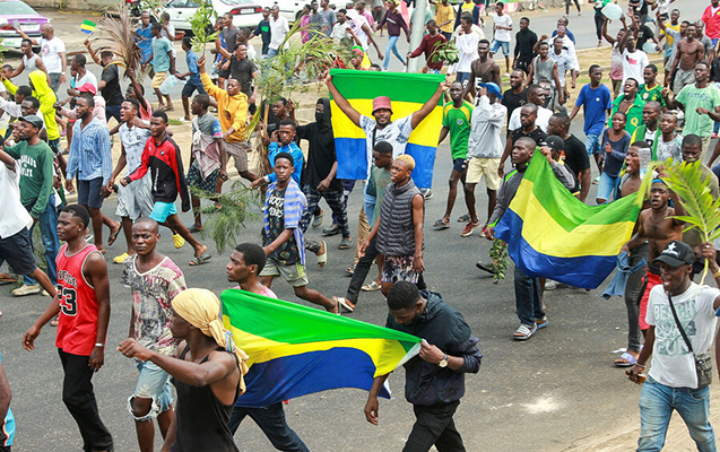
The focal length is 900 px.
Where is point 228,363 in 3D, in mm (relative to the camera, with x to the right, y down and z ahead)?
(-646, 677, 4418)

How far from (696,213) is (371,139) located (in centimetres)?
434

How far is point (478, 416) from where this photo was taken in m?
6.74

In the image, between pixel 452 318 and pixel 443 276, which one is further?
pixel 443 276

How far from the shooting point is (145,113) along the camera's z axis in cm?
1228

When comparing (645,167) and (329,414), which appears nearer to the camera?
(329,414)

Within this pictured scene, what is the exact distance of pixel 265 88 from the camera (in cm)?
1048

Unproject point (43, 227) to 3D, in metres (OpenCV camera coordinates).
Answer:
(-3.28, 0.02, 9.28)

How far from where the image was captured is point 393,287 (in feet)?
17.1

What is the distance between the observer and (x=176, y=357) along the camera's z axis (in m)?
4.70

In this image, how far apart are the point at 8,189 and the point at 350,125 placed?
12.3 feet

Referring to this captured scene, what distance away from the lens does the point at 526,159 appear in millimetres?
8555

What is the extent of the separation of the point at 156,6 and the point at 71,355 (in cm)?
1331

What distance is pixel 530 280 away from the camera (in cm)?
819

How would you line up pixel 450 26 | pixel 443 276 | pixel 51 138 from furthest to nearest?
pixel 450 26 → pixel 51 138 → pixel 443 276

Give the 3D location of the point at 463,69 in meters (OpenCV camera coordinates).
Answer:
(2.06, -3.10, 17.77)

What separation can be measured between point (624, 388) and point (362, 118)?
418 cm

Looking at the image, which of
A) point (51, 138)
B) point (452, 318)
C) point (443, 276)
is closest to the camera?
point (452, 318)

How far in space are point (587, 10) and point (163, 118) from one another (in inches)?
1098

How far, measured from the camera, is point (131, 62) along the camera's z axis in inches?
512

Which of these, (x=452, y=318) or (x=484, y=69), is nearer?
(x=452, y=318)

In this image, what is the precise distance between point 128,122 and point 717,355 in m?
7.10

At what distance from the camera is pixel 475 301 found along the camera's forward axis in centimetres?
919
